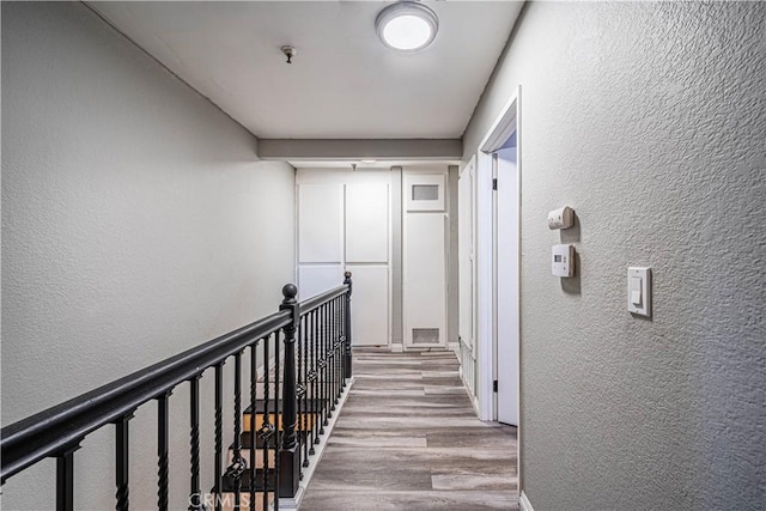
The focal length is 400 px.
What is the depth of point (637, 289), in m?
0.885
